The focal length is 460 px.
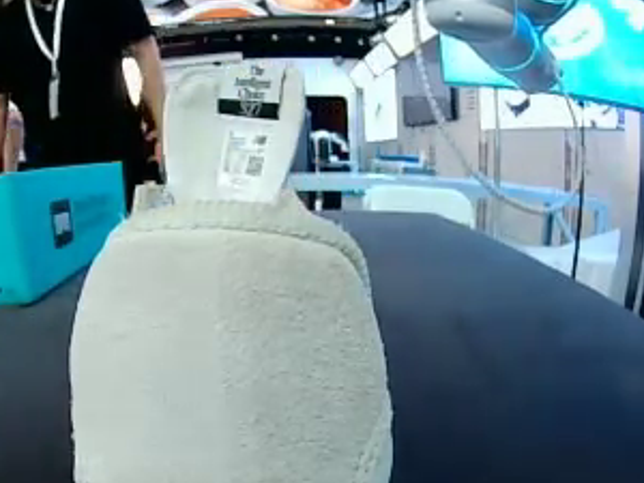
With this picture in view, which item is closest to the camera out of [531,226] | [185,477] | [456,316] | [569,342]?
[185,477]

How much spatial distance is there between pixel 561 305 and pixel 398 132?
6.156 m

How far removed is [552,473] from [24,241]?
0.477 metres

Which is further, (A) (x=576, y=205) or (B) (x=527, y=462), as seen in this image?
(A) (x=576, y=205)

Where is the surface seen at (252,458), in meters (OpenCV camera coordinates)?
(-0.010, 0.032, 0.061)

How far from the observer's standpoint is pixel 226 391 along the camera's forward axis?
2.46 inches

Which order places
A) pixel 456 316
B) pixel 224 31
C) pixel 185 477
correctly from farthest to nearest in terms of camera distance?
pixel 224 31, pixel 456 316, pixel 185 477

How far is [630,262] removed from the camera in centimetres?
165.1

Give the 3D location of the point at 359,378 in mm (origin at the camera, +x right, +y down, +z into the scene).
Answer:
(6, 22, 70)

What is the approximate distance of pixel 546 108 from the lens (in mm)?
3617

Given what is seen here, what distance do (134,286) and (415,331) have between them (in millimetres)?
304

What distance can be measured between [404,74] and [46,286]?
656.4 cm

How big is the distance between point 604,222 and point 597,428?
2512 millimetres

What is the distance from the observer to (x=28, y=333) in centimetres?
32.0

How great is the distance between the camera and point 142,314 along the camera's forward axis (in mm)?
64

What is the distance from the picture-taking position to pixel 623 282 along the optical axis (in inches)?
65.90

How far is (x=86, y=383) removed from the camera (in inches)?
2.56

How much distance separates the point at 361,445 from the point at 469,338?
29.2 centimetres

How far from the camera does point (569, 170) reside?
3351mm

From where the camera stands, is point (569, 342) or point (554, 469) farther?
point (569, 342)

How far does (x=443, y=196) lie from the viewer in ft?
5.579

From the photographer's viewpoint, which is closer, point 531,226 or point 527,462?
point 527,462

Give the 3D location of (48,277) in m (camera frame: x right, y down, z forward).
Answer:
(-0.298, 0.029, 0.435)
